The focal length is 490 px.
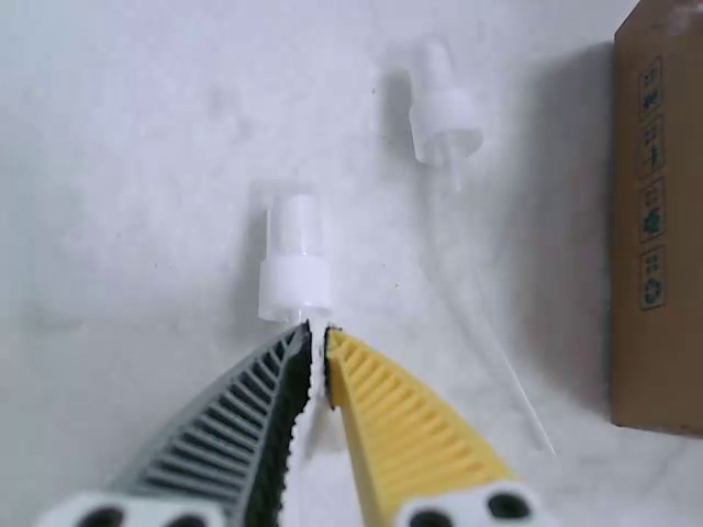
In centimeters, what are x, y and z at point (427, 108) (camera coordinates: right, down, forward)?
(2.7, -5.5, 17.6)

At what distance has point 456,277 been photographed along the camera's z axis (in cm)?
17.1

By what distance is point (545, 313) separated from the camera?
6.68 inches

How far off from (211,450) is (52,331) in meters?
0.097

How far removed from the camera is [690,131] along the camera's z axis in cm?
14.3

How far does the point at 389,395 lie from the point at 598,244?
116 mm

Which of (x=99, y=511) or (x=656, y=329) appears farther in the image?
(x=656, y=329)

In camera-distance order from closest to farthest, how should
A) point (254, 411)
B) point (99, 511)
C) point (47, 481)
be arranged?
point (99, 511), point (254, 411), point (47, 481)

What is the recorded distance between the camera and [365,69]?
192 millimetres

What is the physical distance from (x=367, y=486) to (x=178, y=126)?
0.144 m

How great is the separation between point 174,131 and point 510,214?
12.5 centimetres

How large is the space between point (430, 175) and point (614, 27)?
0.352ft

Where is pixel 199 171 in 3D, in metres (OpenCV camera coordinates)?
(-0.054, -0.033, 0.175)

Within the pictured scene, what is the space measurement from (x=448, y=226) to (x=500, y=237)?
0.019 m

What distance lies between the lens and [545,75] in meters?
0.198

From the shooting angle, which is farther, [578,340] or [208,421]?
[578,340]

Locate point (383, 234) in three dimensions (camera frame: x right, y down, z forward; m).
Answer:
(0.011, -0.011, 0.173)

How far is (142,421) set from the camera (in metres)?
0.149

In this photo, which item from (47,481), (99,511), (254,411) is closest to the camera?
(99,511)

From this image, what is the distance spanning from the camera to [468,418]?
0.517 ft

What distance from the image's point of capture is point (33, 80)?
0.180 metres

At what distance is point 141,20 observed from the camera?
0.191 m

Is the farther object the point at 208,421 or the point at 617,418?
the point at 617,418
